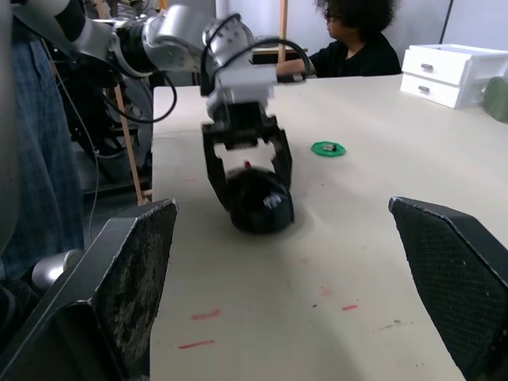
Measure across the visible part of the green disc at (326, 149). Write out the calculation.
Physical size ≈ 4.8 cm
Edges: (311, 149), (344, 149)
Size in the image = 344 - 311 = 33 px
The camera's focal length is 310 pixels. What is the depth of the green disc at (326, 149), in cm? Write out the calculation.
Distance = focal length × physical size / size in the image = 310 × 4.8 / 33 = 45.1 cm
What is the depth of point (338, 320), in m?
0.210
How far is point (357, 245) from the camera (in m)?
0.275
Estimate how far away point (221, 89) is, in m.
0.270
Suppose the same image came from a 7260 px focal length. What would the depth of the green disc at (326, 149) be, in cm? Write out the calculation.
Distance = focal length × physical size / size in the image = 7260 × 4.8 / 33 = 1056.0 cm
